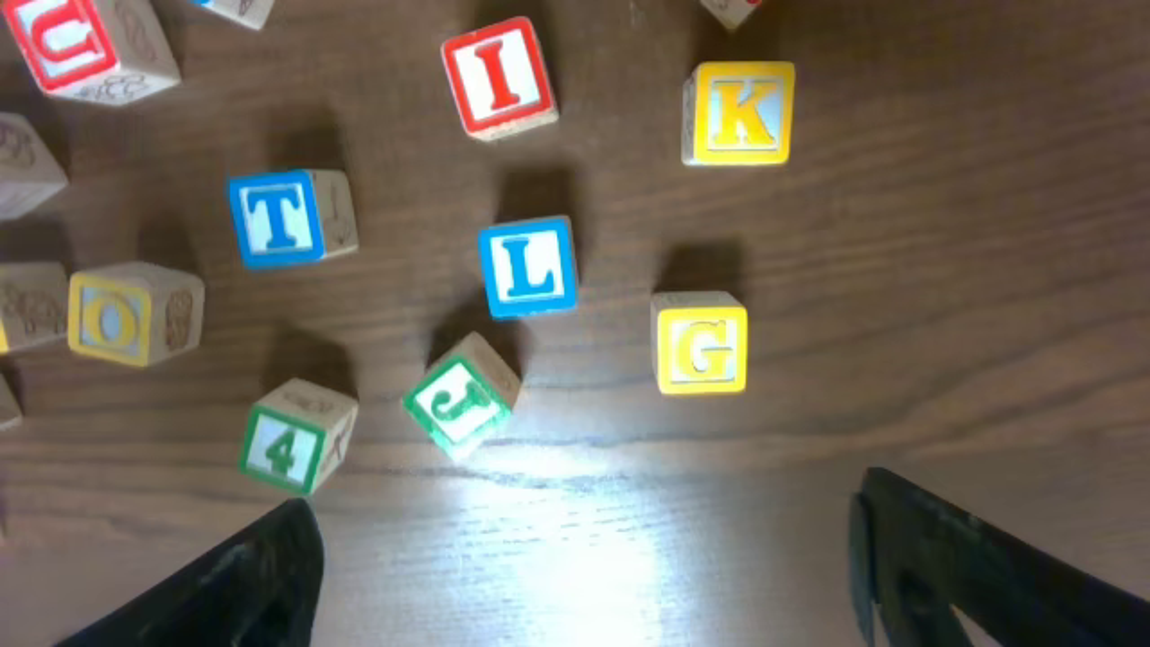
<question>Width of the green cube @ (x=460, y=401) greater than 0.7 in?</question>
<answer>yes</answer>
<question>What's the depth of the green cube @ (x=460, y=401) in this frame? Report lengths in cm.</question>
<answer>It's about 20.9 cm away.</answer>
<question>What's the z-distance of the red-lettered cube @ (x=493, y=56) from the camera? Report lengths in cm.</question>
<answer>18.2 cm.</answer>
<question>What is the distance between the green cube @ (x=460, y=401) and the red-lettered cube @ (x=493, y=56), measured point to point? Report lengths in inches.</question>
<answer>Roughly 4.6 in in a straight line.</answer>
